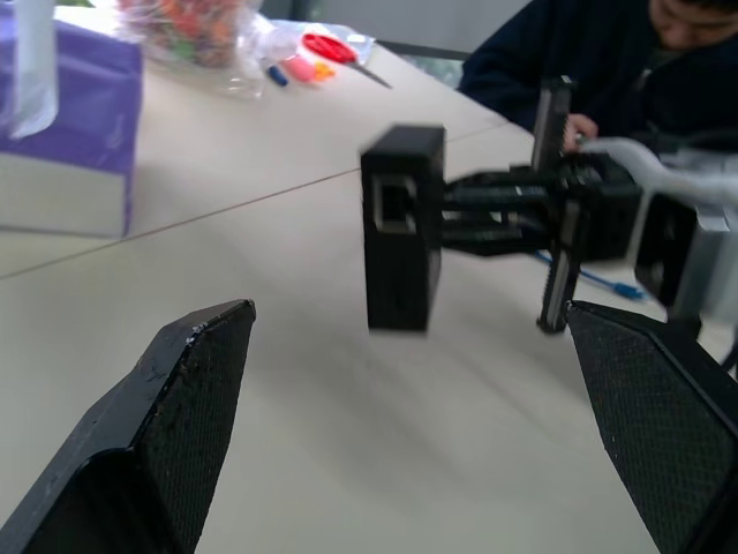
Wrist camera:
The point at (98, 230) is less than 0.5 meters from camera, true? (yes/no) Yes.
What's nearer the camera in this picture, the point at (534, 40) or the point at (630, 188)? The point at (630, 188).
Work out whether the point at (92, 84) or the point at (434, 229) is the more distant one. The point at (92, 84).
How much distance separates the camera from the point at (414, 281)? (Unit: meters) 0.175 meters.
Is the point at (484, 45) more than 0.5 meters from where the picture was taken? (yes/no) Yes.
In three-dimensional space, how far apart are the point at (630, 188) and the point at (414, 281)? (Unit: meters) 0.091 meters.
